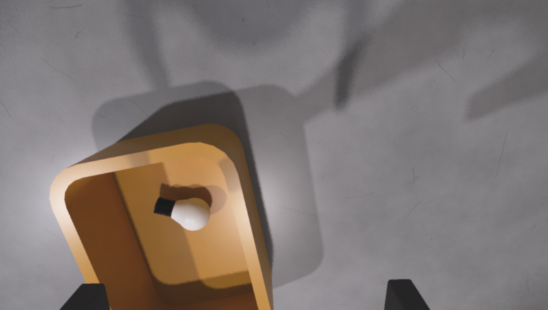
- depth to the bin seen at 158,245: 22 cm
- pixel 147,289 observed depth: 22 cm
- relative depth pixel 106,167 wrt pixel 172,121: -5 cm
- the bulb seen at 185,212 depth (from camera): 19 cm
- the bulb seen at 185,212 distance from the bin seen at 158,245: 5 cm
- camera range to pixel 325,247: 23 cm
